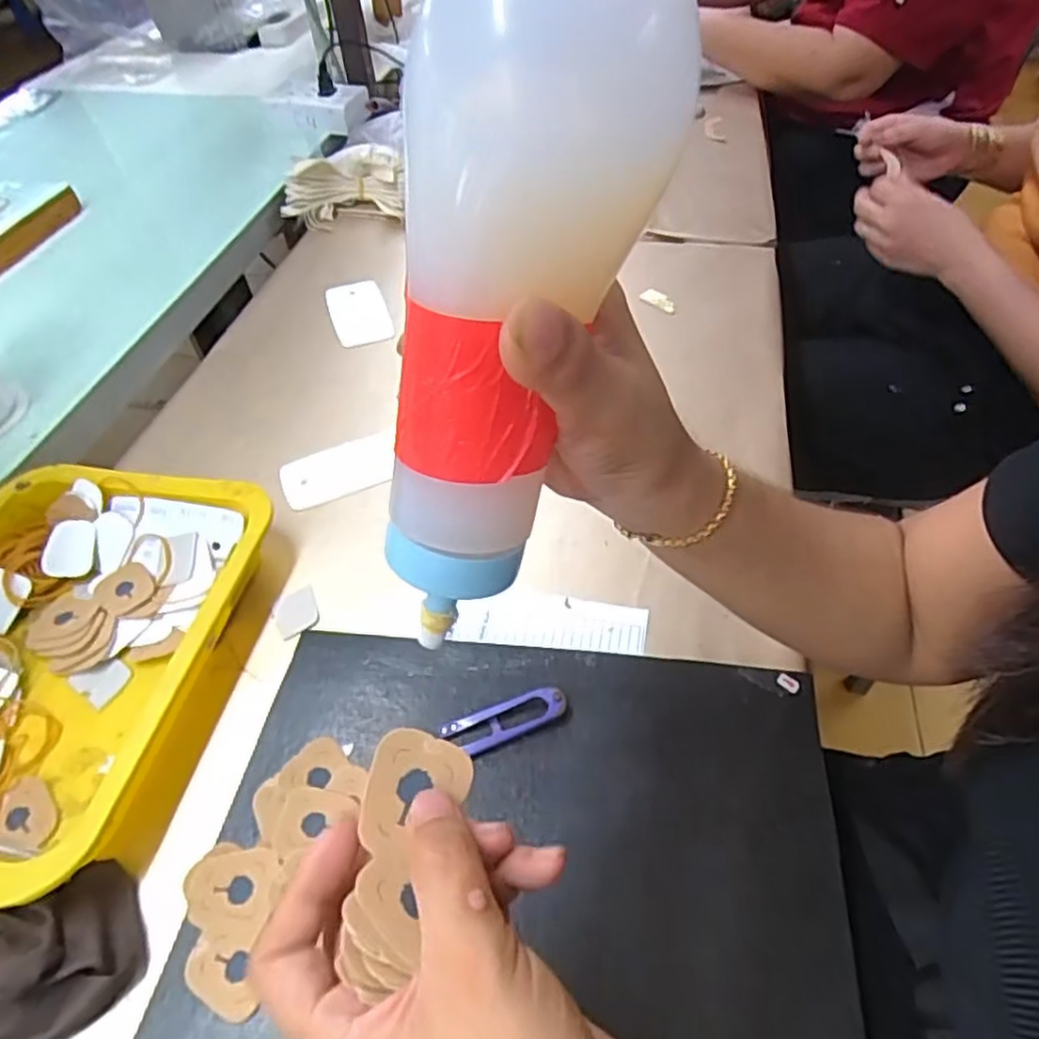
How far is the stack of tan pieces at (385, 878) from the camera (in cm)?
21.7
